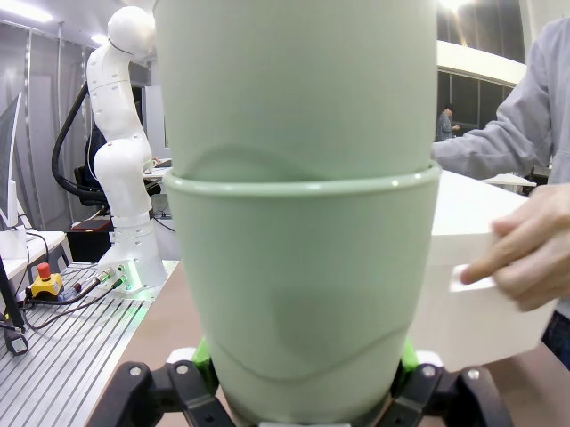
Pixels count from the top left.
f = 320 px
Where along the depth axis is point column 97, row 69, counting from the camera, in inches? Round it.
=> about 24 in
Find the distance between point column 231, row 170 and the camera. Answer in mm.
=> about 62 mm
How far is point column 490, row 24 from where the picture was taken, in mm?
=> about 4490 mm
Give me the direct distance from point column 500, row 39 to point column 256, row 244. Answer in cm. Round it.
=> about 725 cm
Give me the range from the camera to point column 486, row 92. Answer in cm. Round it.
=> about 555 cm
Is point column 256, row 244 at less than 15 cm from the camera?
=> yes
